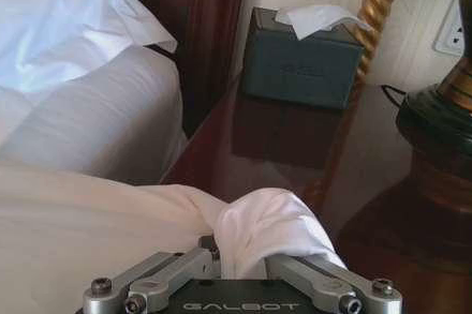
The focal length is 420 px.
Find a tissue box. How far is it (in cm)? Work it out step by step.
Pixel: (312, 71)
Edge pixels: (244, 49), (355, 72)
Span in pixels = √((355 − 244)² + (72 − 49)²) = 113 px
True span ≈ 12.4 cm
Depth = focal length × true span ÷ span in pixels = 420 × 12.4 ÷ 113 = 46.1 cm
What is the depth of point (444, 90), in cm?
47.4
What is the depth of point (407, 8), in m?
0.66
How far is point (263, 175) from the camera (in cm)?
34.8
